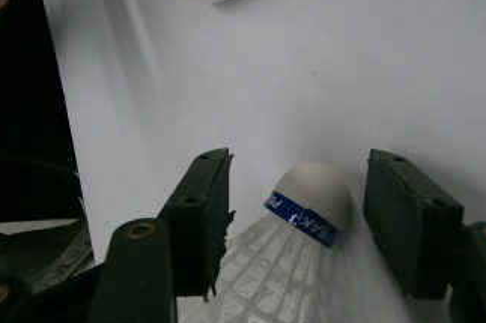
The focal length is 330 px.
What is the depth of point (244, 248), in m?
0.112
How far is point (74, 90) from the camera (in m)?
0.256
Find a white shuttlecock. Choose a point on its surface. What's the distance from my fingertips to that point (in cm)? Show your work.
Where the fingertips would meet: at (291, 167), depth ≈ 11.2 cm
White shuttlecock: at (267, 280), depth ≈ 10.2 cm
Forward = object depth - fingertip depth = 10.2 - 11.2 = -1.0 cm
Right of the fingertips ≈ -0.8 cm
Down from the fingertips ≈ 3.5 cm
Total distance = √(forward² + right² + down²) = √((-1.0)² + (-0.8)² + 3.5²) = 3.7 cm
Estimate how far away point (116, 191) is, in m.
0.199
